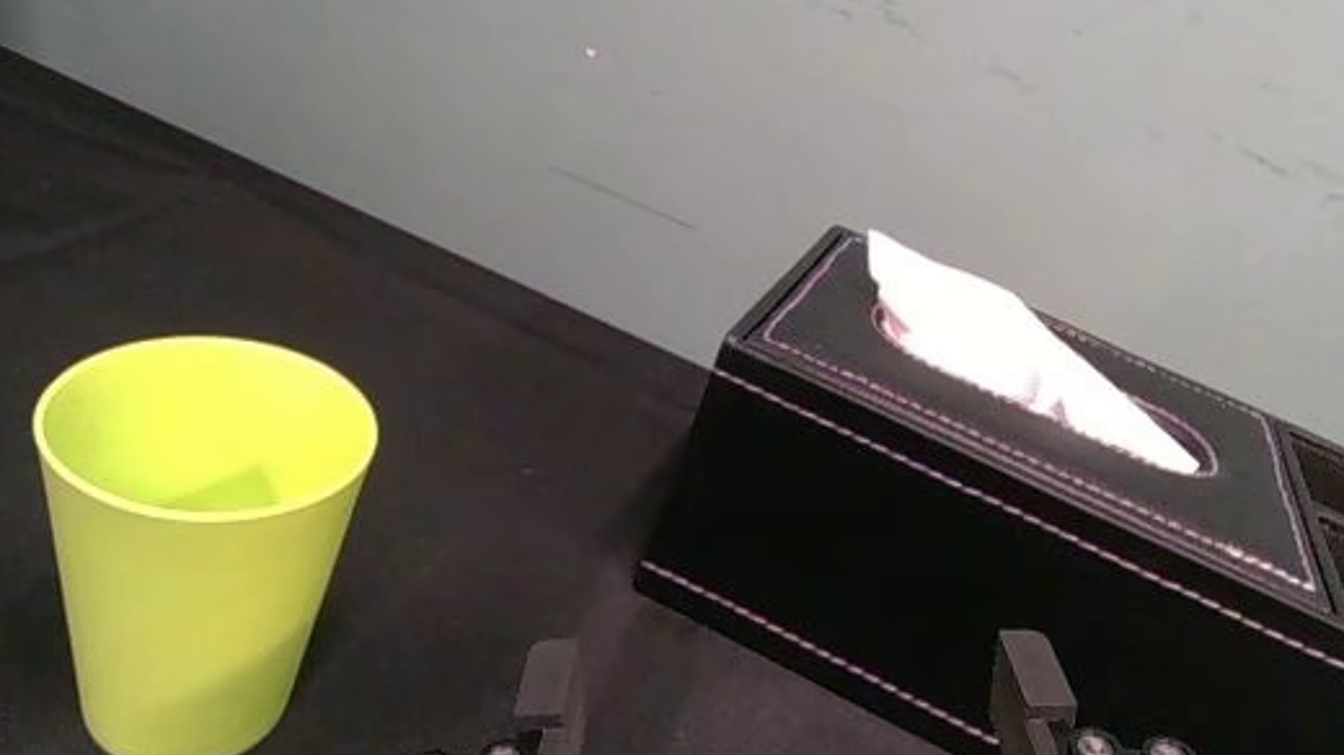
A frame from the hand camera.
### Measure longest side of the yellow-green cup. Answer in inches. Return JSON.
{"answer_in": 3.7}

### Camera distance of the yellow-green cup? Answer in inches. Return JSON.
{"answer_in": 9.5}

